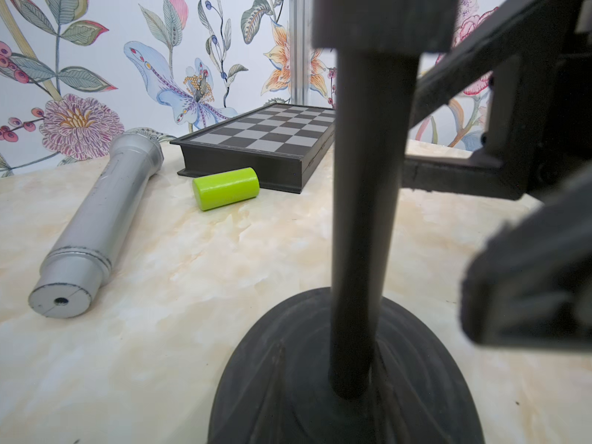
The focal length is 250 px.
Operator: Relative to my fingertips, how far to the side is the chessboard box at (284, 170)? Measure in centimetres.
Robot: Left: 5.0 centimetres.
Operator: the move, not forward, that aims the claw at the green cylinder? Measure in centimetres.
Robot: Left: 10.0 centimetres, up: 0.3 centimetres.
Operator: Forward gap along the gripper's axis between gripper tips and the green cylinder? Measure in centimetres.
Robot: 15.9 centimetres.
